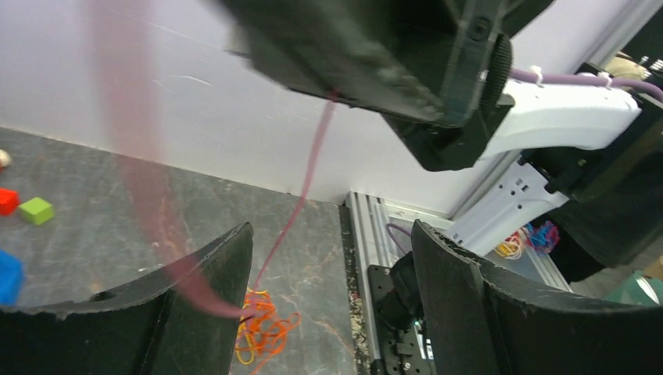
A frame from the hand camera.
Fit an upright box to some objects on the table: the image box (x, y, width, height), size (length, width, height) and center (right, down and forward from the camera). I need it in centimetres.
- green cube: [19, 197, 36, 28], [3.0, 2.7, 2.6], [-41.5, 3.6, 47.7] cm

